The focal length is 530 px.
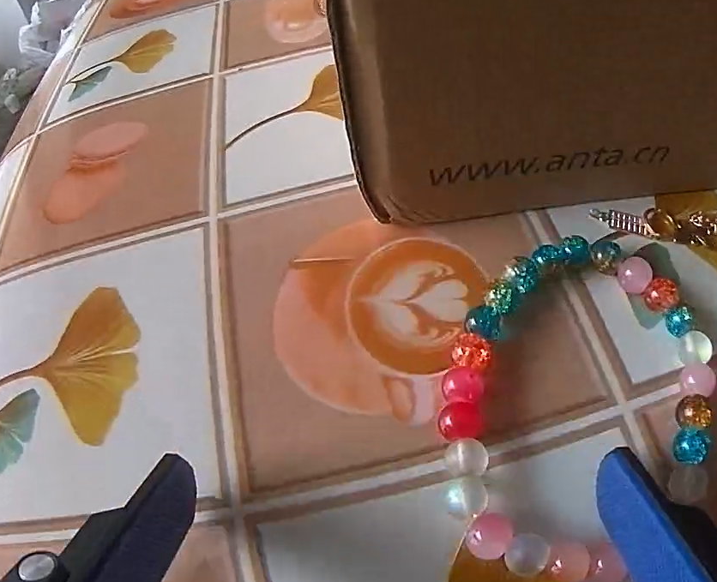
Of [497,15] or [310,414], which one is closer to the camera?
[497,15]

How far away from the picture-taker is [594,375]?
0.126 metres

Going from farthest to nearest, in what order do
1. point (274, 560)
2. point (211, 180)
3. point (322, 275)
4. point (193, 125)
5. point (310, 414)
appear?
point (193, 125)
point (211, 180)
point (322, 275)
point (310, 414)
point (274, 560)

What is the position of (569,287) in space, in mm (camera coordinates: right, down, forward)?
(60, -1, 142)

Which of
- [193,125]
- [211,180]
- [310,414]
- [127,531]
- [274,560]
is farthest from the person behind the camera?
[193,125]

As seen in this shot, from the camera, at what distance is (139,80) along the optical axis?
0.240 m

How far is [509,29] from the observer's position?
0.341 ft

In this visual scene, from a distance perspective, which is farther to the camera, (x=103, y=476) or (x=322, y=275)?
(x=322, y=275)

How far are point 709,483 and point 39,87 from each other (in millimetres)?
379

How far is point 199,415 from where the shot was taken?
0.133 meters

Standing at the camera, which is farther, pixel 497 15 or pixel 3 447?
pixel 3 447

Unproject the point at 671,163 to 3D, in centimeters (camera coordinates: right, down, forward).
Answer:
(9.9, -4.2, 14.3)

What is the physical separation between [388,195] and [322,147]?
53mm

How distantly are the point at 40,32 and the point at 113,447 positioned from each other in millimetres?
1649

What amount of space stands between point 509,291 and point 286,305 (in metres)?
0.062

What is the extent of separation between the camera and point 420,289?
0.485ft

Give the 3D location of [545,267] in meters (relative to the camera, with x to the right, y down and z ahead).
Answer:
(0.052, -0.007, 0.141)

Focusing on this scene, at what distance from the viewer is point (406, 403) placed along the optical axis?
0.129 metres

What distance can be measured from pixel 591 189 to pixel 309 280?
3.61 inches

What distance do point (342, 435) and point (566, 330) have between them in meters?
0.066

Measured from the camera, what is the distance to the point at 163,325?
0.152 metres

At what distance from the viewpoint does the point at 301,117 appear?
0.200 meters

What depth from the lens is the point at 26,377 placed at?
0.146m
